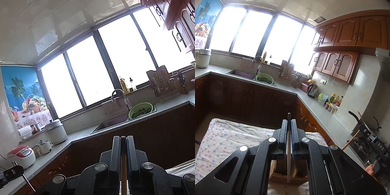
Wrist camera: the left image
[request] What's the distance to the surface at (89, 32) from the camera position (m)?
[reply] Approx. 2.14m
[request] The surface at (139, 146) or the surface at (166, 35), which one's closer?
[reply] The surface at (139, 146)
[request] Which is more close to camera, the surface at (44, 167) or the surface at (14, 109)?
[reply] The surface at (44, 167)
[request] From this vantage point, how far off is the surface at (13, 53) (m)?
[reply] Approx. 1.76m
